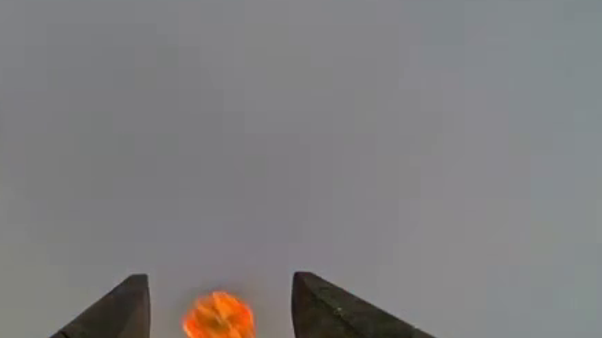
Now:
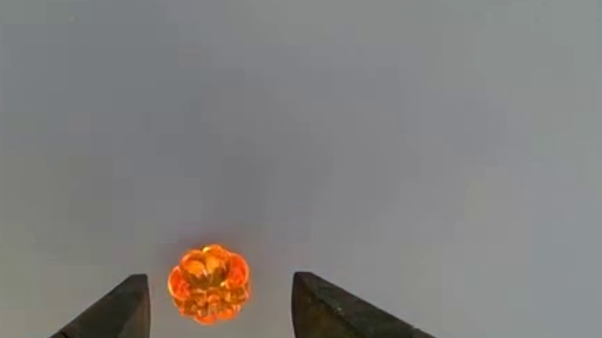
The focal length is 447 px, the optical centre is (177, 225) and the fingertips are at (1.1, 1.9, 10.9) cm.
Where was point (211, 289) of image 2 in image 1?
[222, 332]
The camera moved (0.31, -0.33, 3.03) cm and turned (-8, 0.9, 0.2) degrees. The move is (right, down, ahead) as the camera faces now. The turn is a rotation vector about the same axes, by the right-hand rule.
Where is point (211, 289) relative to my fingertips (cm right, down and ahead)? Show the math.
Match in image 1: (222, 332)
Lens distortion: small
Corrected for the turn = (222, 332) rotated by (8, -0.9, -0.2) degrees = (214, 267)
Parallax in y = 267 - 289 = -22 px
Pixels from centre = 267 - 225 = 42 px
Depth = (focal length × move down - pixels from centre × move ahead) / parallax = (447 × (-0.33) - 42 × 3.03) / (-22) = (-147.51 - 127.26) / (-22) = -274.77 / (-22) = 12.5 cm
Right of the camera = (x - centre x) × depth / focal length = (211 - 177) × 12.5 / 447 = 1.0 cm
Down from the camera = (y - centre y) × depth / focal length = (289 - 225) × 12.5 / 447 = 1.8 cm
From the fingertips = (right, down, depth) - fingertips = (1.0, 1.8, 12.5) - (1.1, 1.9, 10.9) = (-0.1, -0.1, 1.6) cm
Is that point where the fingertips would close? no
